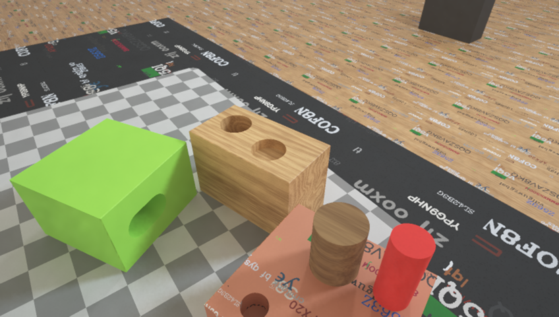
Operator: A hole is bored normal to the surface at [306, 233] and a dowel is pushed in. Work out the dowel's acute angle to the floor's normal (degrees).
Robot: About 0 degrees
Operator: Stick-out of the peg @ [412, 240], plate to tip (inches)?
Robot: About 1.5 inches
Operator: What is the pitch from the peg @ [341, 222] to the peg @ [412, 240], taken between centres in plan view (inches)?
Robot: About 1.1 inches
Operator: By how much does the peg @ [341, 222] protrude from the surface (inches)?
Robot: About 1.2 inches
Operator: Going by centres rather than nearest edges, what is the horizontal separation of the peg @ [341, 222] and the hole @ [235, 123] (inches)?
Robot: About 5.1 inches
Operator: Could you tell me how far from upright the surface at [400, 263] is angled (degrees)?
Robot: About 0 degrees
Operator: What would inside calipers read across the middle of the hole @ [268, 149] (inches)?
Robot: About 0.9 inches
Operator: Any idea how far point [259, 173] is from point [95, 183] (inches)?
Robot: About 4.0 inches
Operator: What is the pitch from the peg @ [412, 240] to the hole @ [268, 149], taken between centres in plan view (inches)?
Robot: About 4.6 inches
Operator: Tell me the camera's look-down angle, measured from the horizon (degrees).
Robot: About 39 degrees
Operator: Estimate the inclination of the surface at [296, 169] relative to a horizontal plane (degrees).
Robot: About 0 degrees
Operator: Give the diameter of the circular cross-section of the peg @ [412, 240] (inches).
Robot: About 0.6 inches
